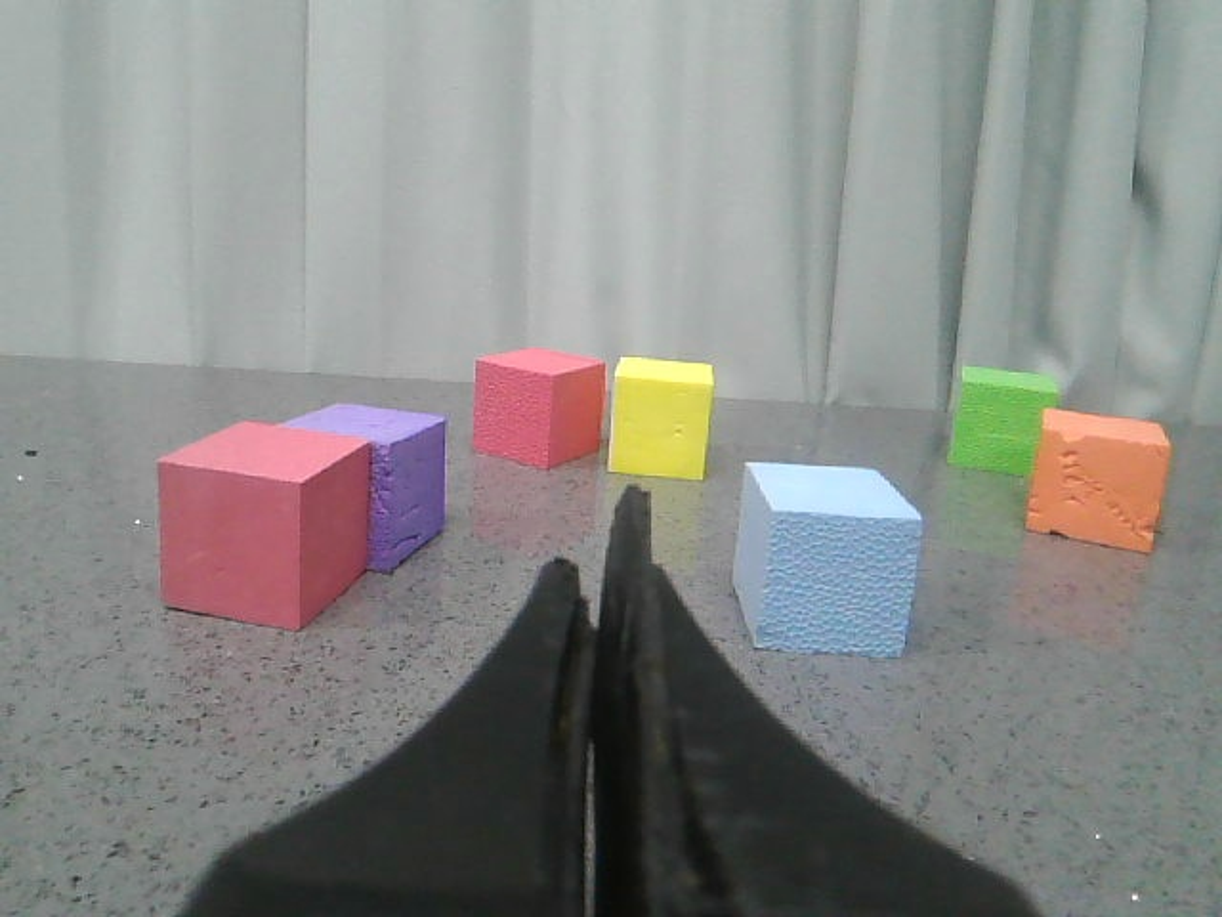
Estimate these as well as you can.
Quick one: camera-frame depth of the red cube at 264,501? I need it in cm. approximately 35.3 cm
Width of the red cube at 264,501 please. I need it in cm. approximately 8.0 cm
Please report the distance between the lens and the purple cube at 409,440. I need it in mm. approximately 423 mm
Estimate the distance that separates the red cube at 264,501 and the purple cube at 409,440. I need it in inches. approximately 3.3 in
